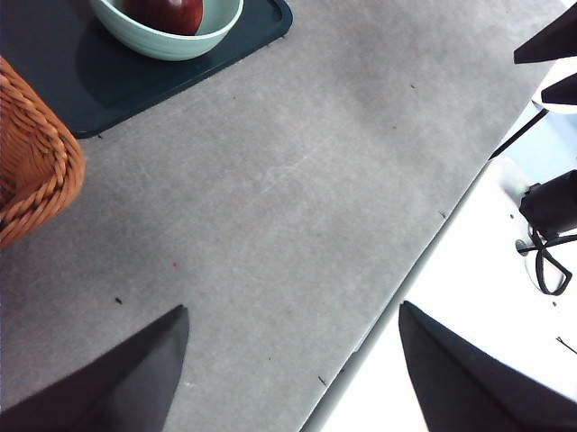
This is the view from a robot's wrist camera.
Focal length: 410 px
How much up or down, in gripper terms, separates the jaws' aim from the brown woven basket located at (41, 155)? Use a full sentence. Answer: Looking through the wrist camera, the vertical separation between the gripper's forward line and the brown woven basket is 22 mm up.
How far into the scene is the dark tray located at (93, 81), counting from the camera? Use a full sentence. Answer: The dark tray is at a depth of 312 mm.
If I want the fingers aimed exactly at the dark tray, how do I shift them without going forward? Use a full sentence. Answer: In the plane at right angles to the fingers, the tool must move to align with the dark tray by 154 mm to the left and 58 mm up.
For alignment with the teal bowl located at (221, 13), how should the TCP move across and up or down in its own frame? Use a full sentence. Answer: The lateral and vertical move bringing the gripper in line with the teal bowl is 64 mm to the left and 110 mm up.
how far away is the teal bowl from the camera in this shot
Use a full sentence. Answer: Measured from the camera, the teal bowl is 349 mm away.
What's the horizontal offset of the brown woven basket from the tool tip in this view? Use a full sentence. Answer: In the left-right direction, the brown woven basket is displaced from the claw by 145 mm to the left.
